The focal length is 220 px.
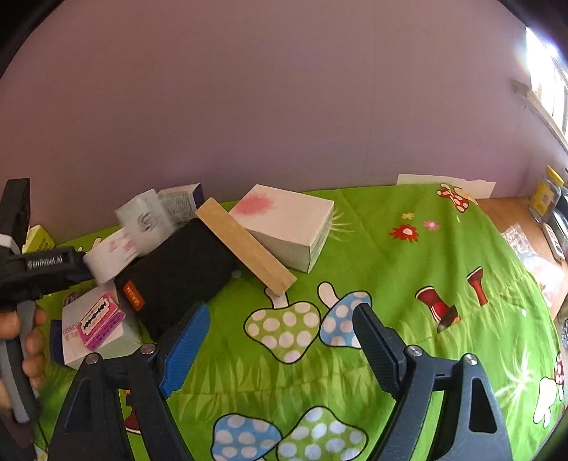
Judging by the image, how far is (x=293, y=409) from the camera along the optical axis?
112mm

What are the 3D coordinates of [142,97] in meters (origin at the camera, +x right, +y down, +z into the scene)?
(-0.142, -0.153, 0.155)

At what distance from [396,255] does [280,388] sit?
0.511 feet

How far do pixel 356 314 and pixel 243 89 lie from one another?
215 millimetres

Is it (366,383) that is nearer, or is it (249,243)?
(366,383)

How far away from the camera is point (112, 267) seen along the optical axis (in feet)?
0.491

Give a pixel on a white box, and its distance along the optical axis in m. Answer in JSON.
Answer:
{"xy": [291, 227], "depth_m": 0.181}

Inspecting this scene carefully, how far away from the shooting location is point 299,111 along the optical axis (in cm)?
19.8

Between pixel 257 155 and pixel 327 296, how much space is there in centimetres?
16.6

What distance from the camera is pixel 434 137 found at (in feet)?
0.730

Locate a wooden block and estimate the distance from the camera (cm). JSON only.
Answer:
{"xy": [245, 245], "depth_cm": 17.5}

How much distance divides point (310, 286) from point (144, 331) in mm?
152

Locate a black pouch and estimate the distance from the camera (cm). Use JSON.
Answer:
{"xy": [178, 273], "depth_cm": 15.0}

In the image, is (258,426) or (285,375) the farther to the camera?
(285,375)

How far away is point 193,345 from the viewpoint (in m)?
0.088

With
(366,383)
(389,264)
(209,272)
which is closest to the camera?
(366,383)

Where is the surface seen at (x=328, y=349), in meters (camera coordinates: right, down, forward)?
(0.035, 0.074, 0.141)

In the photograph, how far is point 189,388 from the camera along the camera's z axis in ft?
0.407

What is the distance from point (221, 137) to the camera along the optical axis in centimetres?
20.9

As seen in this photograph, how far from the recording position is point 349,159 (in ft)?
0.806
